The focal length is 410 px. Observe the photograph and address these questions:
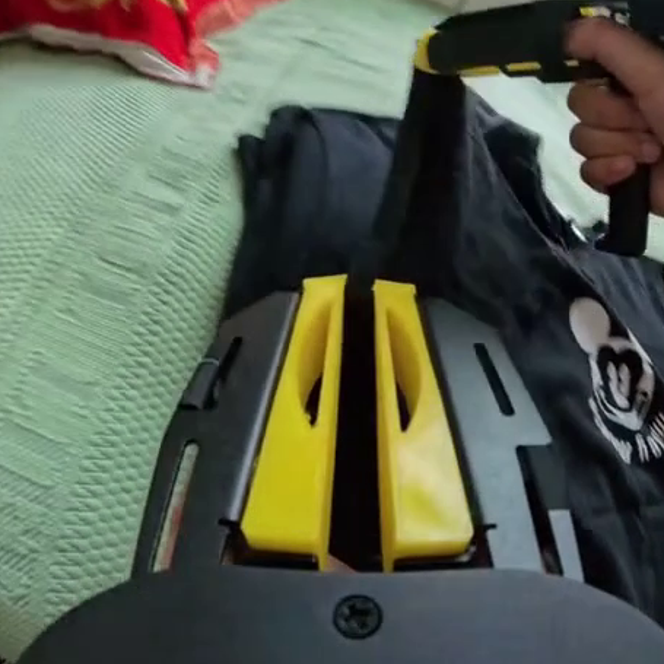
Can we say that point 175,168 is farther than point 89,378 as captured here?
Yes

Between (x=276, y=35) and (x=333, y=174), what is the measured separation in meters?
0.507

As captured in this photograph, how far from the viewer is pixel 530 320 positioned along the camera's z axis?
33.8 cm

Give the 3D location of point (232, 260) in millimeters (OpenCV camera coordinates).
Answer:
(-79, -56, 316)

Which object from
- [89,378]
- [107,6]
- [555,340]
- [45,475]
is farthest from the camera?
[107,6]

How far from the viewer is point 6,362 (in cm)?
22.4

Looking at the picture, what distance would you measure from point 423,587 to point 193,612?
33 mm

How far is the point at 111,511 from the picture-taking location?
211mm

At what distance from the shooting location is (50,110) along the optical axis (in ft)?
1.190

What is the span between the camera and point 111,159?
34.3 cm

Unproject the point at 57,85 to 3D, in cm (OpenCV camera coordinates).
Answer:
(-35.1, -29.8, 39.1)

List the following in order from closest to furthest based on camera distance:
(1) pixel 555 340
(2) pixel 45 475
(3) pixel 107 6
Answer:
(2) pixel 45 475
(1) pixel 555 340
(3) pixel 107 6

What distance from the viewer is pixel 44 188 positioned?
0.994 feet

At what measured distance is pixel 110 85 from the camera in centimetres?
41.6

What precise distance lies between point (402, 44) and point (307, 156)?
2.232 feet

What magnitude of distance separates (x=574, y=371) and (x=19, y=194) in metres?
0.523

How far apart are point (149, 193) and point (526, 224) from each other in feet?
1.173

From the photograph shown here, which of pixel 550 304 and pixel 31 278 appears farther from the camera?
pixel 550 304

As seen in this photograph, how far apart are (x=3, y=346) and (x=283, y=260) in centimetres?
20.4

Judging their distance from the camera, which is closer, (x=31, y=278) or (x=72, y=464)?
(x=72, y=464)

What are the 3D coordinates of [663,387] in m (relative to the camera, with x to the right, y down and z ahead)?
(0.360, 0.067, 0.357)

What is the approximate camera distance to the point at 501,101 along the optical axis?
2.406 ft

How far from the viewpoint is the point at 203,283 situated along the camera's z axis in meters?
0.300
